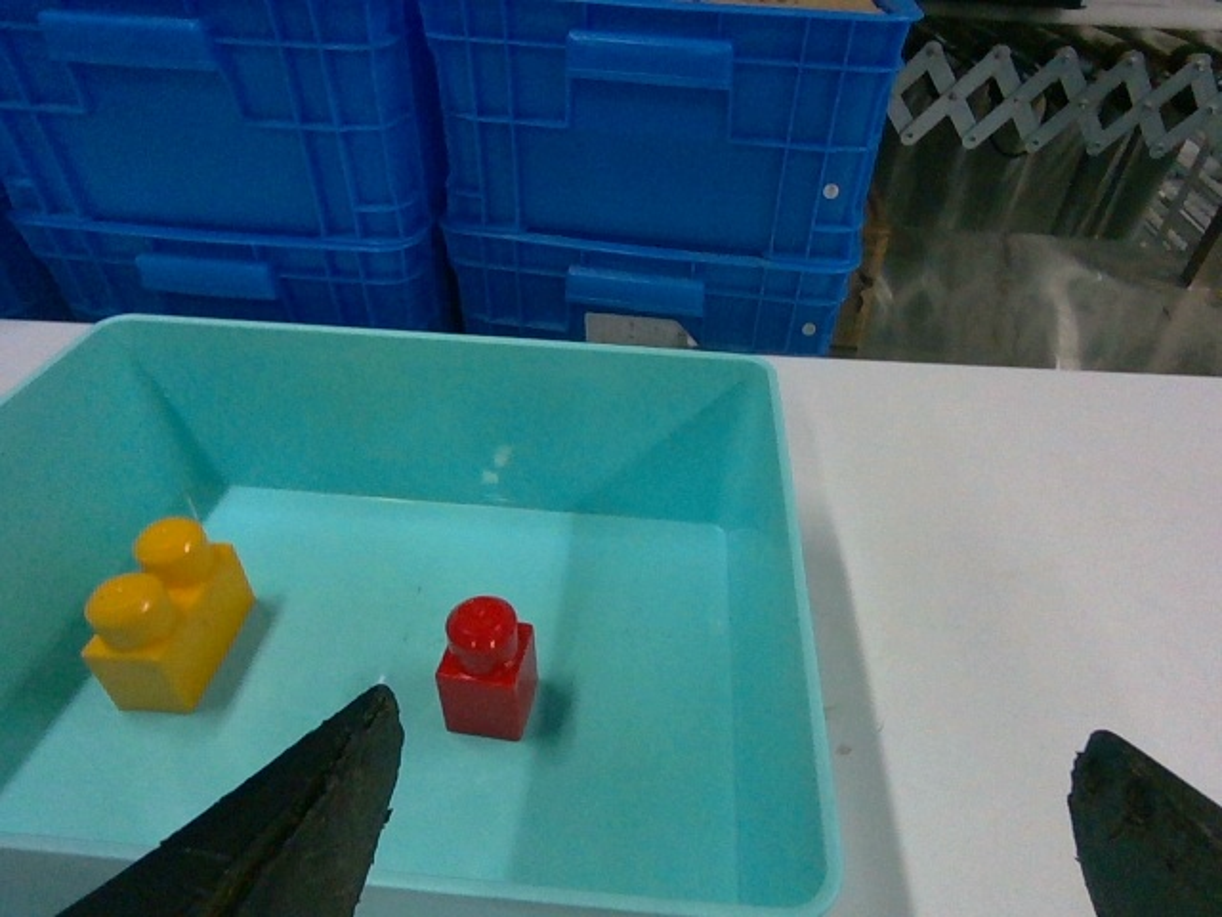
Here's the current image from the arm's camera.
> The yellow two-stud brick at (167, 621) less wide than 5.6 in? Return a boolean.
True
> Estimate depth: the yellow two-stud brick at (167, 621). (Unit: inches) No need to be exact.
I'd estimate 12 in.
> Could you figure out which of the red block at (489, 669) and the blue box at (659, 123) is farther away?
The blue box, it's more distant.
